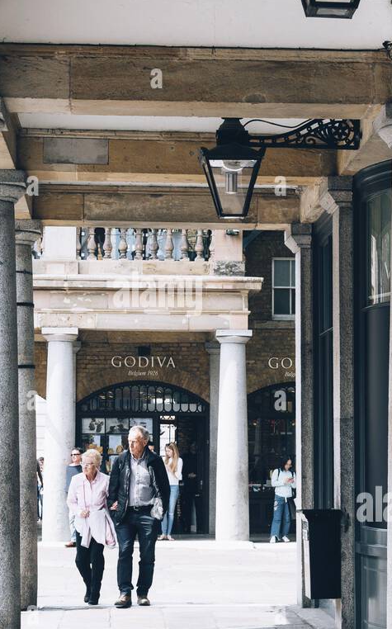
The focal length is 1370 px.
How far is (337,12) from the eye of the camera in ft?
15.5

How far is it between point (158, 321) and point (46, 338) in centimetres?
190

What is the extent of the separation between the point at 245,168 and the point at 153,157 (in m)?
2.66

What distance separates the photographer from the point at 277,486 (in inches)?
889

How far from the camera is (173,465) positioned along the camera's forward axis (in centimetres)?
2294

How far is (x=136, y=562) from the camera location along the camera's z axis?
61.6ft

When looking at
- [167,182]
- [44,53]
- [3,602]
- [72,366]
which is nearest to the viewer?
[44,53]

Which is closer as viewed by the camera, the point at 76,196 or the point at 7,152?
the point at 7,152

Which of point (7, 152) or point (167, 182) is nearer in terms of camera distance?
point (7, 152)

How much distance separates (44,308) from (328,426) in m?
10.2

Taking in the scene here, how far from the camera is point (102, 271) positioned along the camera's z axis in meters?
22.7

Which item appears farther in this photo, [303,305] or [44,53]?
[303,305]

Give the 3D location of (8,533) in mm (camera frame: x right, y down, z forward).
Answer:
(-1399, 1637, 10202)

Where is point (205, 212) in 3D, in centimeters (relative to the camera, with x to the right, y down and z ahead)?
(9, -100, 1355)

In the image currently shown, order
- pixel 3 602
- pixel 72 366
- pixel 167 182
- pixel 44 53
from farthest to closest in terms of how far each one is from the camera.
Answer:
pixel 72 366 → pixel 167 182 → pixel 3 602 → pixel 44 53

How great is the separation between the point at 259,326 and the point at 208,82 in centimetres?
1748

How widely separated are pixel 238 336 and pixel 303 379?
8.99 metres

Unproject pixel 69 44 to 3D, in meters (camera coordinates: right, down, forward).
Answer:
(-0.82, -1.75, 8.89)

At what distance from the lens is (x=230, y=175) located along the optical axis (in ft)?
29.7

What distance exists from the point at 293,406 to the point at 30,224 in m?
13.9

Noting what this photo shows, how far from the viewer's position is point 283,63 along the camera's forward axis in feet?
29.5

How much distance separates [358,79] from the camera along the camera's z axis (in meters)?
8.82

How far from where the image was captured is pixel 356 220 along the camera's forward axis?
36.5ft
